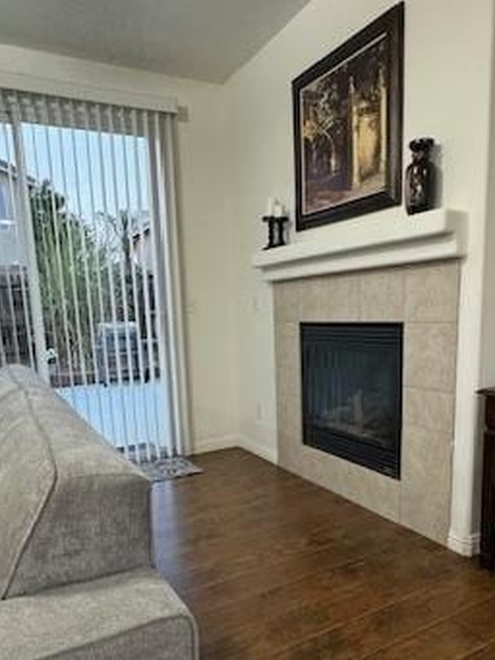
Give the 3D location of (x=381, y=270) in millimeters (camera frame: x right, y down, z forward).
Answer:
(622, -254, 2453)

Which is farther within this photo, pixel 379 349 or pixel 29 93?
pixel 29 93

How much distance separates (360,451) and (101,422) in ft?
5.65

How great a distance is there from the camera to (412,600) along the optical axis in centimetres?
175

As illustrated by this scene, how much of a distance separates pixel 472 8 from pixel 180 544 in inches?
95.2

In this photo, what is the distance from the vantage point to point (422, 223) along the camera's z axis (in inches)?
82.8

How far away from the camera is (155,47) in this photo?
127 inches

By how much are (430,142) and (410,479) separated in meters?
1.42

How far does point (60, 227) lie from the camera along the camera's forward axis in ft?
10.6

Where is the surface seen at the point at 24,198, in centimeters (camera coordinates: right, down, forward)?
(-131, -74, 312)

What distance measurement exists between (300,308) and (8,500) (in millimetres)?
2444

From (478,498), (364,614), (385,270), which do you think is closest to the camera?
(364,614)

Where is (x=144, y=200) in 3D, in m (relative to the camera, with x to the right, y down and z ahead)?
(-0.68, -0.81, 3.50)

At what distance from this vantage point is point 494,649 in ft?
4.85

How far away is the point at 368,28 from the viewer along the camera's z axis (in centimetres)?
251

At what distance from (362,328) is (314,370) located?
20.0 inches

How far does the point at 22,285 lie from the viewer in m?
3.11

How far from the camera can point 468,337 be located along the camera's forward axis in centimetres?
206

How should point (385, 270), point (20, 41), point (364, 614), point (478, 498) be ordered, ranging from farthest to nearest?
point (20, 41), point (385, 270), point (478, 498), point (364, 614)

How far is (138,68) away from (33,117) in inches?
29.5

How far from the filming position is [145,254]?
138 inches

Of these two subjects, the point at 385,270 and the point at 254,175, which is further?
the point at 254,175

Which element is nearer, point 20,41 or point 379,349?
point 379,349
